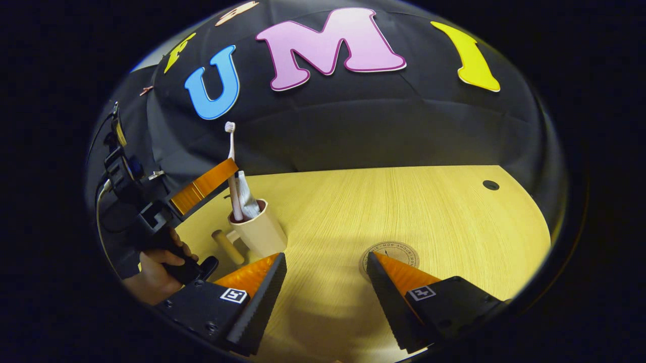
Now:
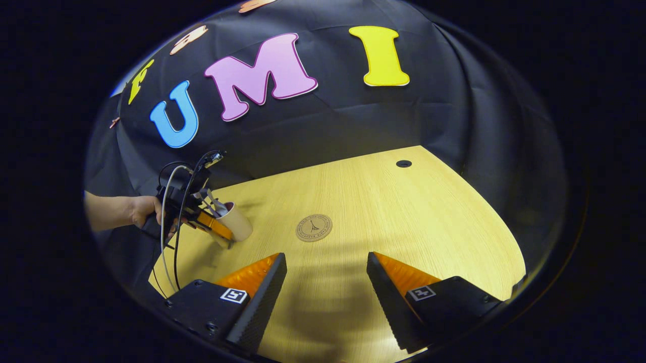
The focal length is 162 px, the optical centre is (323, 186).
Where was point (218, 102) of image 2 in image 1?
[268, 68]
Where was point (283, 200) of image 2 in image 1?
[338, 209]
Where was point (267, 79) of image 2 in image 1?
[339, 47]
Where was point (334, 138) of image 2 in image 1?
[416, 137]
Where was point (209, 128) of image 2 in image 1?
[251, 98]
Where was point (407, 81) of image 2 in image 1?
[498, 88]
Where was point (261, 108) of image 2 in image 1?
[327, 80]
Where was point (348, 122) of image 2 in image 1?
[437, 120]
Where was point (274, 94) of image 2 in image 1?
[348, 64]
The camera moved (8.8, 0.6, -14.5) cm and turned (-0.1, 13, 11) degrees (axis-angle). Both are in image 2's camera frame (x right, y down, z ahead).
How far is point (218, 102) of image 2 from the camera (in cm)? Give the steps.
Same point in image 1: (268, 68)
Lens distortion: too large to triangulate
Depth by eye ~ 41.0 cm
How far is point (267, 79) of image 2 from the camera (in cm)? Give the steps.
Same point in image 1: (339, 47)
Lens distortion: too large to triangulate
Depth by eye ~ 38.2 cm
